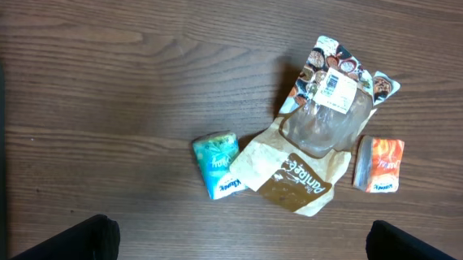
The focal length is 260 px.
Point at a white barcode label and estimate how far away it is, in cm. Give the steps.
Location: (334, 96)
Endpoints: (329, 106), (344, 76)
Size in pixels = √((344 − 329)² + (106 − 76)²) = 34 px
Real size ≈ 3.7 cm
Depth = focal length × real size / size in pixels = 260 × 3.7 / 34 = 28.3 cm
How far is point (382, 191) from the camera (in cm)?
35.7
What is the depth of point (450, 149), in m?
0.41
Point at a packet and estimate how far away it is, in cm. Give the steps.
Location: (215, 146)
Endpoints: (212, 134), (230, 193)
Size in pixels = √((230 − 212)² + (193 − 134)²) = 62 px
Real size ≈ 7.5 cm
Depth = focal length × real size / size in pixels = 260 × 7.5 / 62 = 31.5 cm
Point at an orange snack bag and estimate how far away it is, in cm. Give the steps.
Location: (379, 157)
Endpoints: (374, 192), (382, 139)
Size in pixels = √((382 − 374)² + (192 − 139)²) = 54 px
Real size ≈ 7.2 cm
Depth = focal length × real size / size in pixels = 260 × 7.2 / 54 = 34.7 cm
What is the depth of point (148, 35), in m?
0.31
